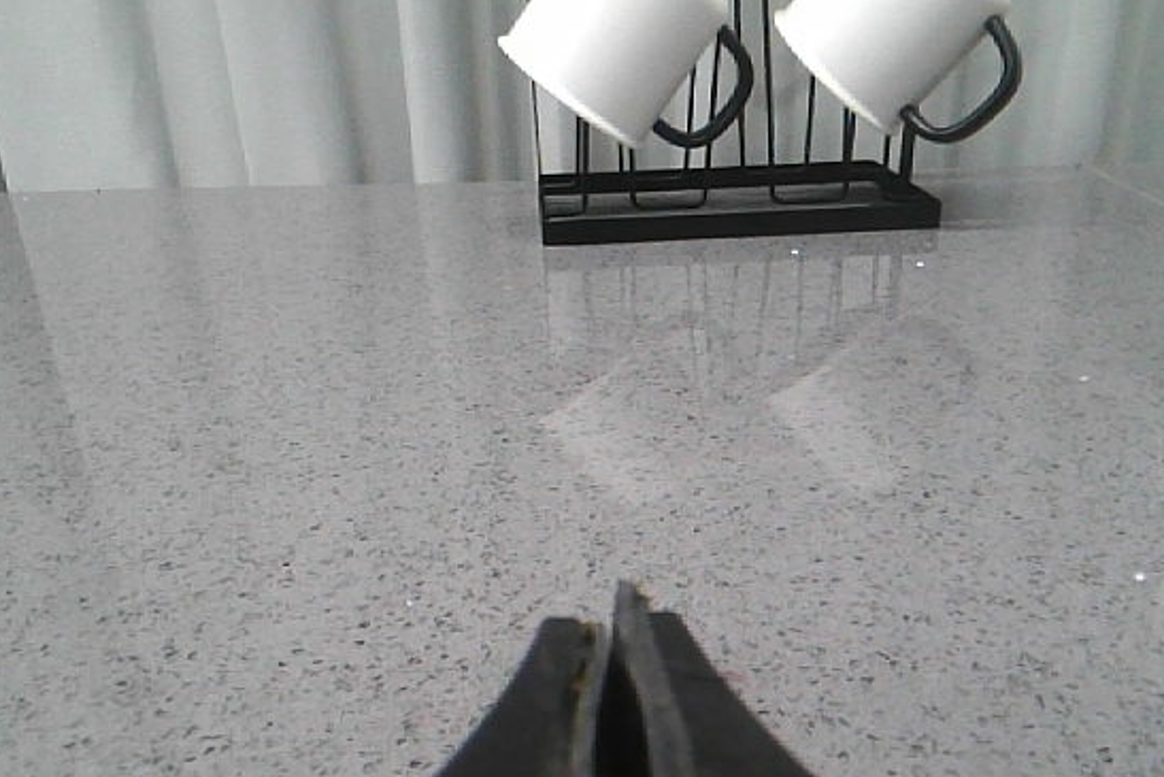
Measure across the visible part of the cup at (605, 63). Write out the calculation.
True size ≈ 12.3 cm
Edges: (518, 63), (750, 63)
Size in pixels = 750 - 518 = 232 px
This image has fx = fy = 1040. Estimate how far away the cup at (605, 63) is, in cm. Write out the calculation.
Depth = focal length · true size / size in pixels = 1040 · 12.3 / 232 = 55.1 cm
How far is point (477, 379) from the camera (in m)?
0.407
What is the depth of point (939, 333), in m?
0.442
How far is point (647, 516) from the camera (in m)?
0.308
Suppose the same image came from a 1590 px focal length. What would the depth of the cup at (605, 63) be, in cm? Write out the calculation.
Depth = focal length · true size / size in pixels = 1590 · 12.3 / 232 = 84.3 cm
